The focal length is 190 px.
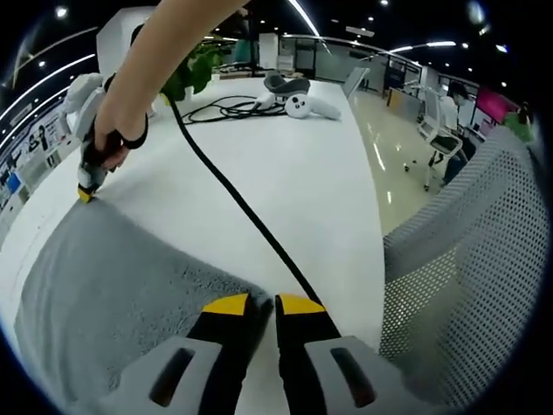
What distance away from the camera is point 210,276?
0.135 metres

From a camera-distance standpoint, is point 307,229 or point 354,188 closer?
point 307,229

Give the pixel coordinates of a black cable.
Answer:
(233, 195)

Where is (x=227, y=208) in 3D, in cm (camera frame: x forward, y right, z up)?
(19.0, -5.1, -0.1)

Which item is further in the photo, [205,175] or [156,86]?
[205,175]

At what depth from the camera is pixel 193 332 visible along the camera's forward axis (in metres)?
0.062

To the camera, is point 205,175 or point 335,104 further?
point 335,104

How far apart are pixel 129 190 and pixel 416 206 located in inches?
76.50

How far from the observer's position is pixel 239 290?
128mm

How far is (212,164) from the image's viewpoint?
24.1 centimetres

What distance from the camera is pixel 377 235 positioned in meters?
0.168

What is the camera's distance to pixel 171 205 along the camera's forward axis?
7.50 inches

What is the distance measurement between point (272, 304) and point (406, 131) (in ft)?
13.926

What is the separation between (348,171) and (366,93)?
6.724 m

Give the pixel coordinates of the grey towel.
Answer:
(119,295)

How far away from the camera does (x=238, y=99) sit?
570 millimetres

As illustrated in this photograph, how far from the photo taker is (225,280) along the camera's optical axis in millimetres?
134

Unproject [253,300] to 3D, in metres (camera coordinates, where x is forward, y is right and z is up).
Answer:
(0.122, -0.016, -0.068)

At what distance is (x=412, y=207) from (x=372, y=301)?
1744 millimetres

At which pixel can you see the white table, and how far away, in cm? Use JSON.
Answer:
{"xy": [294, 190], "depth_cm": 21.2}
